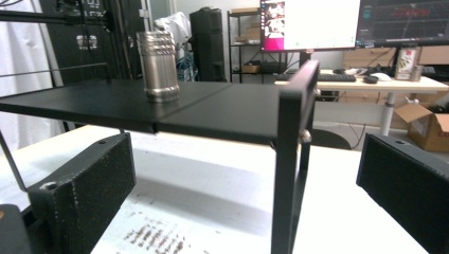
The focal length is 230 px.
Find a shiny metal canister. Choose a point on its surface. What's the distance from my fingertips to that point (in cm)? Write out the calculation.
Where the fingertips would meet: at (242, 139), depth ≈ 11.2 cm
Shiny metal canister: at (155, 41), depth ≈ 25.0 cm
Ahead = object depth - fingertip depth = 25.0 - 11.2 = 13.8 cm
Right of the fingertips ≈ -8.4 cm
Down from the fingertips ≈ -9.9 cm
Distance = √(ahead² + right² + down²) = √(13.8² + (-8.4)² + (-9.9)²) = 18.9 cm
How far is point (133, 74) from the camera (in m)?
1.446
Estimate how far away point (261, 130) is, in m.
0.176
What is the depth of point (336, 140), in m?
1.045
